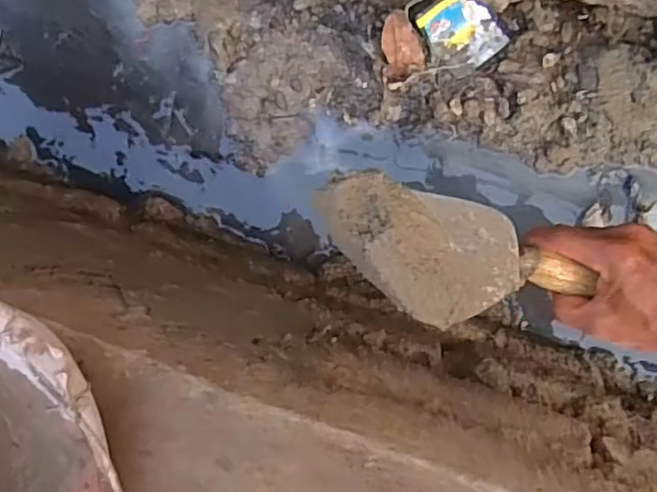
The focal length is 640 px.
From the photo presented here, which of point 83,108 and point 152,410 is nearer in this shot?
point 152,410

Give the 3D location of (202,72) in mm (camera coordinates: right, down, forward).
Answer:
(-147, -205, 761)

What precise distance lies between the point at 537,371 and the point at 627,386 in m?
0.179

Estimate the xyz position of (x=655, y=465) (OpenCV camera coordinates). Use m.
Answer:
(0.260, 0.174, 0.499)

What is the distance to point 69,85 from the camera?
0.792 meters

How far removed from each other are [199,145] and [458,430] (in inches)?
18.56

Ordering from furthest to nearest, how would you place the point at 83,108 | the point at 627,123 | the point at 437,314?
the point at 83,108
the point at 627,123
the point at 437,314

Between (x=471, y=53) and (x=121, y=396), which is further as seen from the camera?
(x=471, y=53)

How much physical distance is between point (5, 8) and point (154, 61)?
0.642 feet

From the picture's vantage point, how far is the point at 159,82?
770 millimetres

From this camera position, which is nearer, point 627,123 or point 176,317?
point 176,317

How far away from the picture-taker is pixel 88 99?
2.598 feet

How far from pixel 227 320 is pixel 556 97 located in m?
0.430

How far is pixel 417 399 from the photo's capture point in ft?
1.605

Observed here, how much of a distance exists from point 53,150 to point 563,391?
64.6 cm

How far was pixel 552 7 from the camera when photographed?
2.234ft

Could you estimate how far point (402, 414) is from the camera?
46.1cm

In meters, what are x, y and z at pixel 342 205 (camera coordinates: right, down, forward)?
(0.009, -0.025, 0.393)

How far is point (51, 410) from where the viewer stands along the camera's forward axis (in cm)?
39.0

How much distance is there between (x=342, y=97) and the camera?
73.9 centimetres

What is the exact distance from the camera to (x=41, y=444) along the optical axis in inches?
15.77

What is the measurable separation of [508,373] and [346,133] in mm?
330

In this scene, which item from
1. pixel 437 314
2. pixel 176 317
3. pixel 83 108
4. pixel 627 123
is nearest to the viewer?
pixel 437 314
